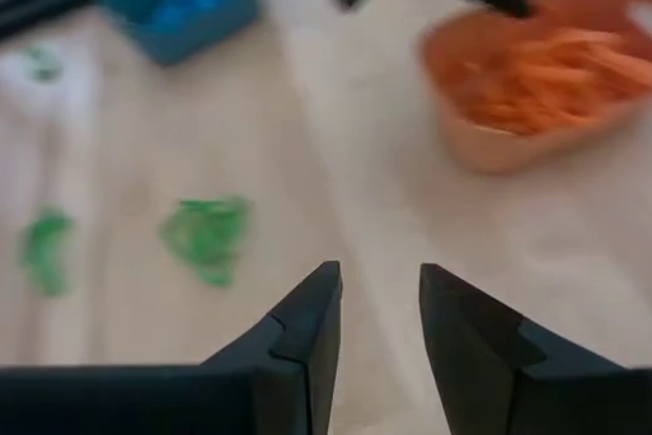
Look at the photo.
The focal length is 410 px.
For a grab at the centre of this view, which way would the grab be too far relative to the blue basket at column 174, row 32, right or left? -> Right.
To move the blue basket at column 174, row 32 away from the middle of the image, do I slide it left or right? -> Left.
